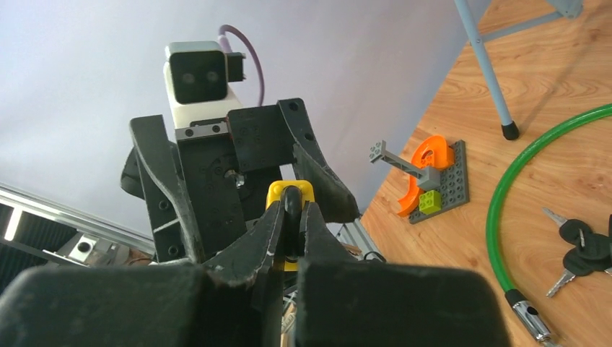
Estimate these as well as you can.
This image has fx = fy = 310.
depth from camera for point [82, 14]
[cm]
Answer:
61.8 centimeters
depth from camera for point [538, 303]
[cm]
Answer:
34.1 centimeters
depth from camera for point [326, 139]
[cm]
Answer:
77.1 centimeters
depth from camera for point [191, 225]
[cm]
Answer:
15.1 centimeters
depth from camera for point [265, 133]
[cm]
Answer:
24.3 centimeters
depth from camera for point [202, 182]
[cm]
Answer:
22.4 centimeters
